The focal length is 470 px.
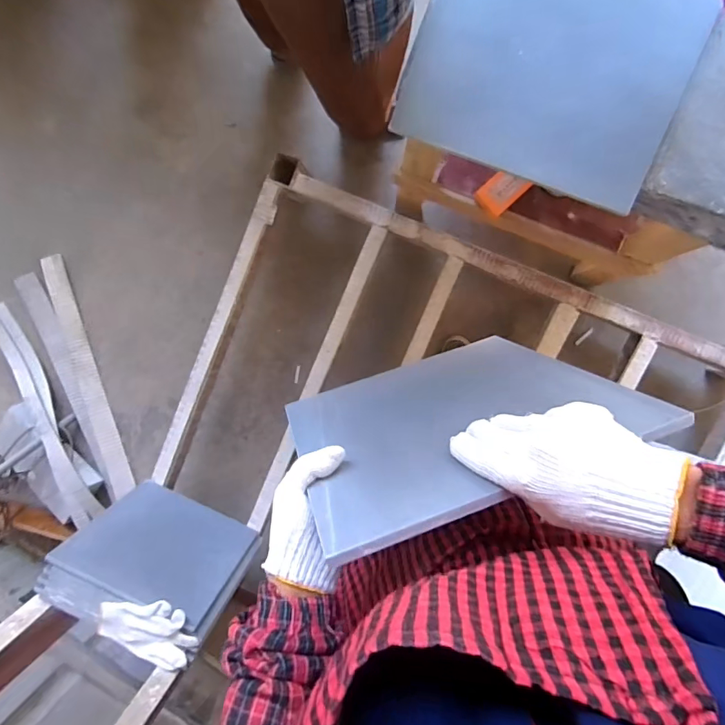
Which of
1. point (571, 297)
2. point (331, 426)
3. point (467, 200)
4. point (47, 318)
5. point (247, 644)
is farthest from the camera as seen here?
point (47, 318)

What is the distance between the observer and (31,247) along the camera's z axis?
127.5cm

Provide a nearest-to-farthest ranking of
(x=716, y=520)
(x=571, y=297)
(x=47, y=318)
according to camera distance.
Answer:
(x=716, y=520), (x=571, y=297), (x=47, y=318)

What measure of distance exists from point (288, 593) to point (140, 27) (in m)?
1.357

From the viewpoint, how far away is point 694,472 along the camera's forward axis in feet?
0.941

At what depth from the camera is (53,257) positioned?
1.238 metres

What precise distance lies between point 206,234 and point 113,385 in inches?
19.19

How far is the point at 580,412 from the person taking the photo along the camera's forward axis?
33.7 centimetres

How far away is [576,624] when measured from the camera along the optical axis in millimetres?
223

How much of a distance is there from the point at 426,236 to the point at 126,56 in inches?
35.58

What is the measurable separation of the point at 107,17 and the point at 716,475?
59.95 inches

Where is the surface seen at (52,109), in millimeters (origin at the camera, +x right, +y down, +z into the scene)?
(-819, -667, 1230)

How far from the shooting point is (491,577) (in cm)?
27.8

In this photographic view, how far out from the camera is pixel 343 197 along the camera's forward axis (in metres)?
1.029

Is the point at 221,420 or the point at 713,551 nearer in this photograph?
the point at 713,551

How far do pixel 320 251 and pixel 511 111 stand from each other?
0.695 metres

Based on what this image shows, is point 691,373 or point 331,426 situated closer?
point 331,426

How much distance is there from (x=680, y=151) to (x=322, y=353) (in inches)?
28.62

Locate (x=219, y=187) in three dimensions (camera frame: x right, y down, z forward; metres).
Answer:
(-0.380, -0.465, 1.238)

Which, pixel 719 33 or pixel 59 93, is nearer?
pixel 719 33

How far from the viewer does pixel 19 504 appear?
1252 mm

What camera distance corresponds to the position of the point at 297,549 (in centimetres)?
37.7

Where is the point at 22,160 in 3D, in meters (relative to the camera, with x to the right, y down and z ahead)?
(-0.918, -0.547, 1.259)
